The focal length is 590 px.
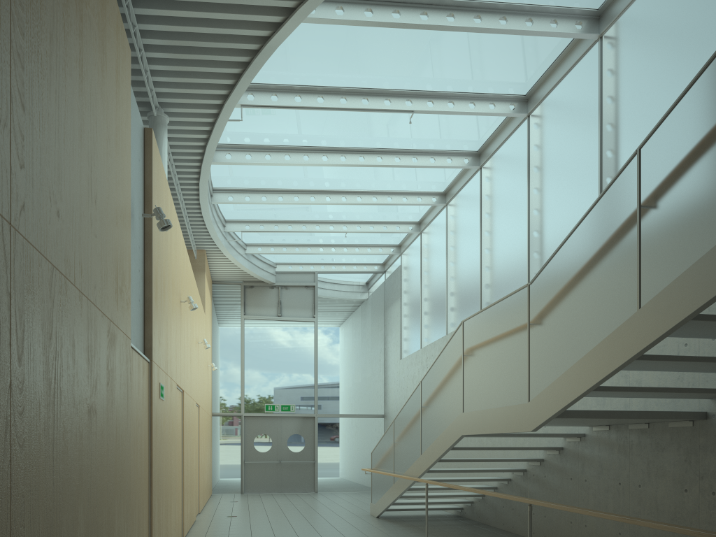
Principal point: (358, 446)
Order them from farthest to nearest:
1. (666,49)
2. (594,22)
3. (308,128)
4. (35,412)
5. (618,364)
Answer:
(308,128), (594,22), (666,49), (618,364), (35,412)

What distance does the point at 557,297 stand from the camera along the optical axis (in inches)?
179

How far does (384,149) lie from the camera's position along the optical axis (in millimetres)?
9580

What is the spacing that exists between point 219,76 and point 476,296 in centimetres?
533

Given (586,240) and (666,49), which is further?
(666,49)

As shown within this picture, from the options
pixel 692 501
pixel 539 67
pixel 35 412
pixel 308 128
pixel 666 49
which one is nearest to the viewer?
pixel 35 412

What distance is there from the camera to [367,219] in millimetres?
12907

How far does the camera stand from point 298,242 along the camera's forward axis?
1430 centimetres

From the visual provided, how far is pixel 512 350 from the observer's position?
17.5 ft

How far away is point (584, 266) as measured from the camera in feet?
13.8

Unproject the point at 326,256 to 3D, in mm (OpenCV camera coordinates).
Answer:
(-819, -5003, 15637)

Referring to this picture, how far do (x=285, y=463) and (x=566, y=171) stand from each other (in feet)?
35.0

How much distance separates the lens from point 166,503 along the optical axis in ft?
20.4

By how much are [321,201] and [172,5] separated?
593cm

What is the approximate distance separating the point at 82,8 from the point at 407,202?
364 inches

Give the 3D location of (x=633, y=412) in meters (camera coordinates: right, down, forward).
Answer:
(2.30, -0.28, 4.97)

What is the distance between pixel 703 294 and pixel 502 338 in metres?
2.48

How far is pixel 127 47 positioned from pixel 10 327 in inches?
125

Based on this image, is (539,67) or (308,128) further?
(308,128)

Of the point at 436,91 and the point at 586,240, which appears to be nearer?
the point at 586,240

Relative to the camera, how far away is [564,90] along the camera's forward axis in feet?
24.3

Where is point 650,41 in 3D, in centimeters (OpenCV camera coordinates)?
(288, -399, 585)

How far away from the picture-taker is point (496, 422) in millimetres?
5612
